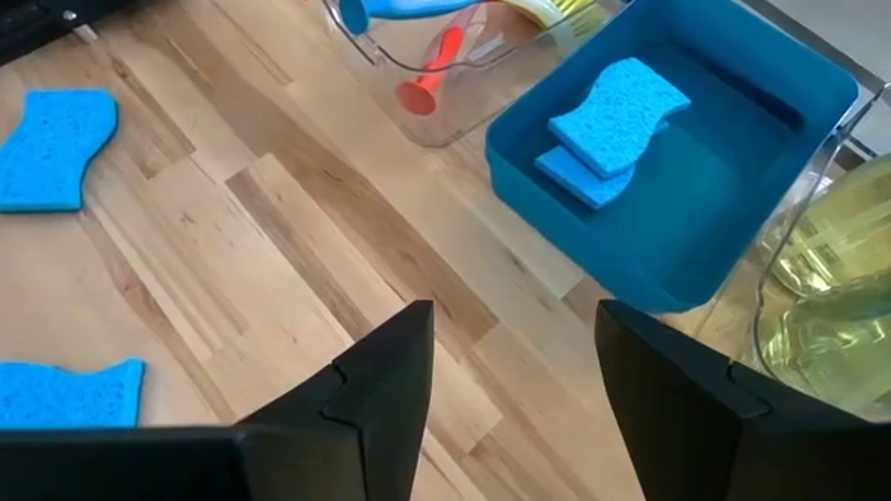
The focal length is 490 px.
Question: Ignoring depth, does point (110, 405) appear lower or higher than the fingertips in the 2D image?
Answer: Lower

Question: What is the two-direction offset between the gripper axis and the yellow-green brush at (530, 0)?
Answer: Right 3.4 cm, up 9.4 cm

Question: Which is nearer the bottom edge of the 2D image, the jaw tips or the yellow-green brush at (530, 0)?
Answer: The jaw tips

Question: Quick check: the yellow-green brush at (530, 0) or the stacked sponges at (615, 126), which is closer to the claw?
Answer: The stacked sponges

